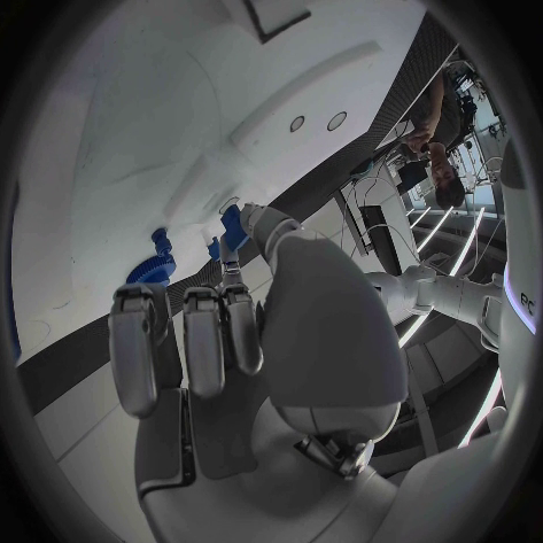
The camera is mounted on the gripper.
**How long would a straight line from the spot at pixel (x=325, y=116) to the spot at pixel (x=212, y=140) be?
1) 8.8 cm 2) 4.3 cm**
1

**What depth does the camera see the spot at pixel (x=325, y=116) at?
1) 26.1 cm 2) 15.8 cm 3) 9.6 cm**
3

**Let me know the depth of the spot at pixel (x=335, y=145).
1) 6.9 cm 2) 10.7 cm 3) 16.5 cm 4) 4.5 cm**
3

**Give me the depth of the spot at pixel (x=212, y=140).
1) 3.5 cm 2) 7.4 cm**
2

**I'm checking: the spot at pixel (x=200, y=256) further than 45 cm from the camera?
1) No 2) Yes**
1

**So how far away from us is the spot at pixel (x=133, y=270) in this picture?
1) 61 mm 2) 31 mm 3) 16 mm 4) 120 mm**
4

